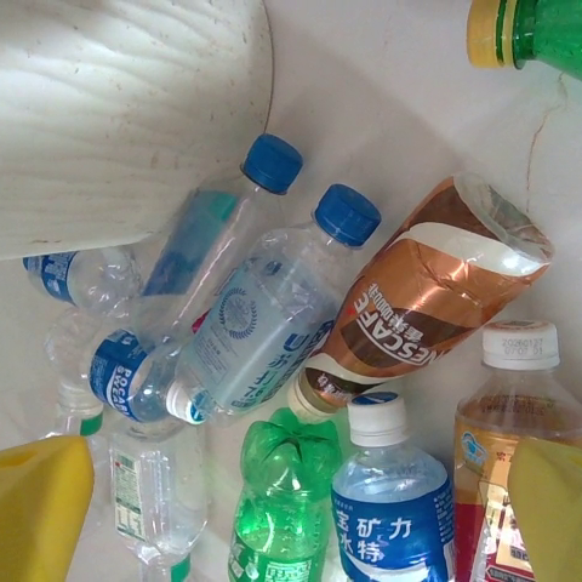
If the arm on the image's right takes whichever of the two is further right, which does it take, the yellow cap seen at <484, 41> or the green bottle seen at <290, 460>?
the yellow cap
Numbering them 1 and 2 from the left in this photo, which gets number 1, the green bottle seen at <290, 460> or the yellow cap seen at <484, 41>?
the green bottle
